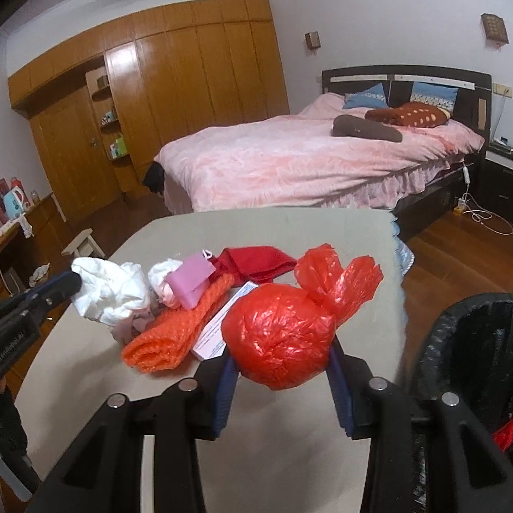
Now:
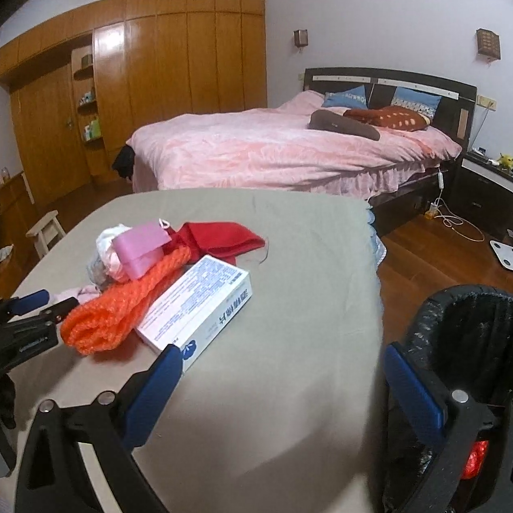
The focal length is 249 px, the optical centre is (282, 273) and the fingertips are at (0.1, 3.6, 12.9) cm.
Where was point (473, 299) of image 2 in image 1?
[488, 308]
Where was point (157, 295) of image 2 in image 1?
[207, 320]
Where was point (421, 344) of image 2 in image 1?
[433, 355]
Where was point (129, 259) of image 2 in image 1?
[183, 293]
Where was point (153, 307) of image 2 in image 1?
[205, 330]
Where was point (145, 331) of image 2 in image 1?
[200, 351]
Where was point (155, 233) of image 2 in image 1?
[202, 266]
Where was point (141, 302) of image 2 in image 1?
[196, 328]
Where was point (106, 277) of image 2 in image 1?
[159, 304]
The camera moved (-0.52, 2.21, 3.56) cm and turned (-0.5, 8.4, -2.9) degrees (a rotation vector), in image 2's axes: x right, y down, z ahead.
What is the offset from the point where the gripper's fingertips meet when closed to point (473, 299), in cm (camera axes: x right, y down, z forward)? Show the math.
Same point in image 1: (488, 308)
Lens distortion: too large to triangulate
Depth by eye ≈ 21.8 cm
Right of the camera ≈ 21.5 cm
Down from the camera ≈ 2.9 cm
Offset = (right, down, depth) - fingertips = (21.5, 2.9, 21.8) - (0.1, 3.6, 12.9) = (21.4, -0.7, 8.9) cm
Between the fingers? no
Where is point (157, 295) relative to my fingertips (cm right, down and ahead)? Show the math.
Same point in image 1: (207, 320)
Lens distortion: significant, but it mostly cancels in the depth
Without the rotation = (207, 320) rotated by (0.5, -8.4, 2.9) degrees = (163, 315)
Shift in y = 315 - 295 = 20 px
Pixels from centre = 315 - 273 = 42 px
Depth = (focal length × move down - pixels from centre × move ahead) / shift = (249 × 2.21 - 42 × 3.56) / 20 = (550.29 - 149.52) / 20 = 400.77 / 20 = 20.0 cm
Right of the camera ≈ -11.1 cm
Down from the camera ≈ 2.0 cm
Offset = (right, down, depth) - fingertips = (-11.1, 2.0, 20.0) - (0.1, 3.6, 12.9) = (-11.2, -1.6, 7.1) cm
Between the fingers? no
